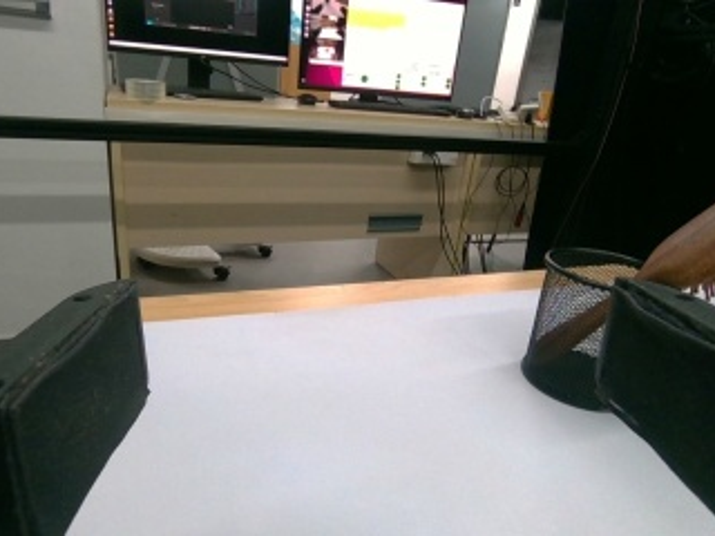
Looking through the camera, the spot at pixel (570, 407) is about 37.1cm away.
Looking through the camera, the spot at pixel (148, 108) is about 120.9cm away.
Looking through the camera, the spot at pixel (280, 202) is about 151.6cm away.
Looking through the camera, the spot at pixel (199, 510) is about 24.1cm away.
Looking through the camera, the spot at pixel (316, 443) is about 29.9cm away.
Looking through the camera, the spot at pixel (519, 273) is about 69.5cm away.
